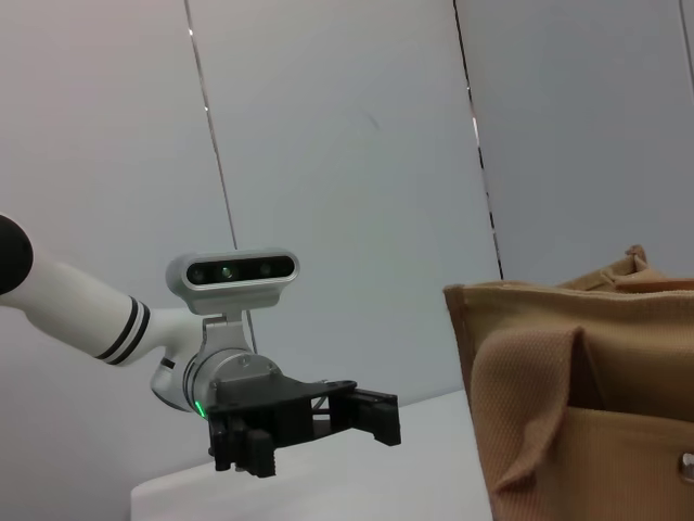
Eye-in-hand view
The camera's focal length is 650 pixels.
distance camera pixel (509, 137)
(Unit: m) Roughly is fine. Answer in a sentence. From the lens, pixel (509, 137) is about 0.99m away.
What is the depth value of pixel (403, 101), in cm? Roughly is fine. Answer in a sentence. In camera coordinates, pixel (403, 101) has a depth of 101cm.
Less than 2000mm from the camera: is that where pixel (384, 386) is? Yes.
